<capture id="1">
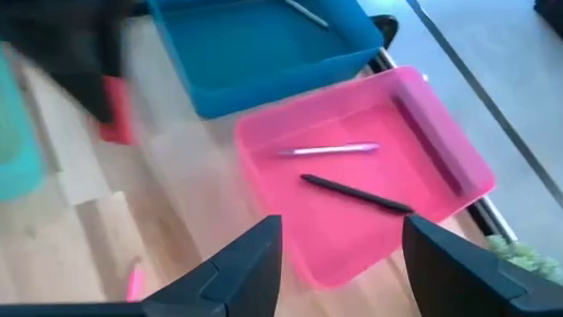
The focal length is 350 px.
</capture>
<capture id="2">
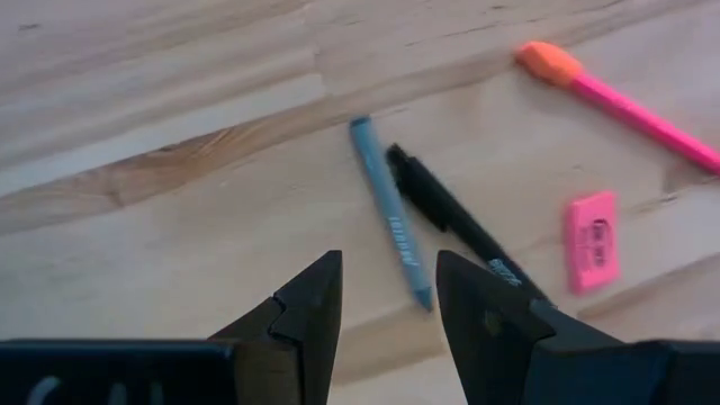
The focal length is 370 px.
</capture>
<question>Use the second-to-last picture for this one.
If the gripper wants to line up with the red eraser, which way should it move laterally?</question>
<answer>left</answer>
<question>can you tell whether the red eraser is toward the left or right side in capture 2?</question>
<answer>right</answer>
